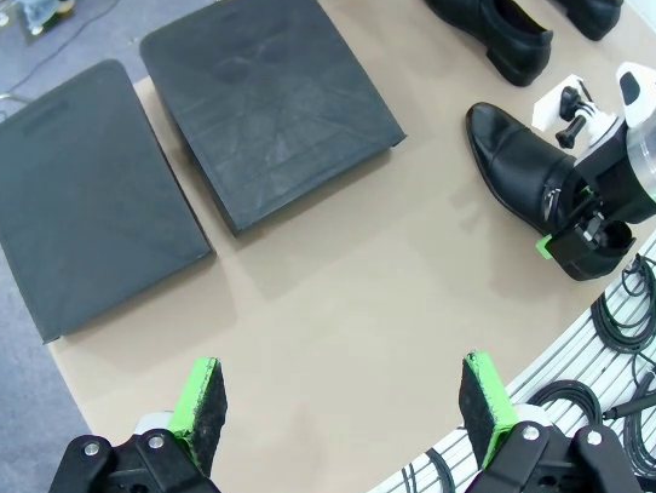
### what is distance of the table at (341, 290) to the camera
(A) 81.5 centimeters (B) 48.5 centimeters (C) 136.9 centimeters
B

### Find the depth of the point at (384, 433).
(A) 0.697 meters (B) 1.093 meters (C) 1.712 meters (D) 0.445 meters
D

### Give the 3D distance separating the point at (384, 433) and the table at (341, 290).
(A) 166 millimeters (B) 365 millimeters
A

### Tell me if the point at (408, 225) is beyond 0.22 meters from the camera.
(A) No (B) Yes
B

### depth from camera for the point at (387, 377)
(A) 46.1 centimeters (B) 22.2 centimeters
A

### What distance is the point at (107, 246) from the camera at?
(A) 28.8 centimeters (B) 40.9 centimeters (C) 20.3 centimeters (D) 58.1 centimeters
B

